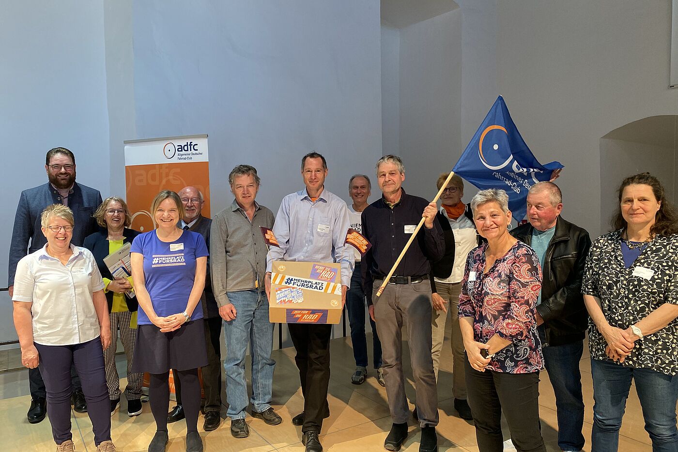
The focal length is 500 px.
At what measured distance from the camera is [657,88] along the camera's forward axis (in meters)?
5.68

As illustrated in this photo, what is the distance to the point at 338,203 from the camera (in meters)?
3.23

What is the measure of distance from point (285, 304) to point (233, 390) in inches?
34.1

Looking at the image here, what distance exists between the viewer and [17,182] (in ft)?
16.6

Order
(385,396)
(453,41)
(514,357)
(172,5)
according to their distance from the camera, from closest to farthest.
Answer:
1. (514,357)
2. (385,396)
3. (172,5)
4. (453,41)

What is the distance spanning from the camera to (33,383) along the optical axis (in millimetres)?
3568

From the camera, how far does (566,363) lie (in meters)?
2.75

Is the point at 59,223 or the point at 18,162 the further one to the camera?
the point at 18,162

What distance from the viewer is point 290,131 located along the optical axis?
18.6 feet

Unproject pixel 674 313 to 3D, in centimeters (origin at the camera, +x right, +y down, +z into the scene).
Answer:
(147, 38, 218)

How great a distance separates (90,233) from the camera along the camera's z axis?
3770 mm

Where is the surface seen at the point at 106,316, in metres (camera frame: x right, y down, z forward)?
(-1.40, 0.55, 3.00)

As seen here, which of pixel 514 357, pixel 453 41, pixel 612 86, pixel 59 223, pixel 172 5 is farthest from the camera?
pixel 453 41

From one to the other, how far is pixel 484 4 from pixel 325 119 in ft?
11.6

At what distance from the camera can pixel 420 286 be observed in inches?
117

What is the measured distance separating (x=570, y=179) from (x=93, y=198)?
5734 mm

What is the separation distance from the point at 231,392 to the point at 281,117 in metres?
3.26

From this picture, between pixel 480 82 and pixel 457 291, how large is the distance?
4966mm

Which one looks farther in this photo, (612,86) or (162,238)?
(612,86)

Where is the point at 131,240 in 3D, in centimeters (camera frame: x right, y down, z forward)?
(-155, 11, 371)

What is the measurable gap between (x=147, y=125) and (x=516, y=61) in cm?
527

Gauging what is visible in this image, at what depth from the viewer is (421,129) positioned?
8203 mm

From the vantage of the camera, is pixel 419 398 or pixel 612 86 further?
pixel 612 86
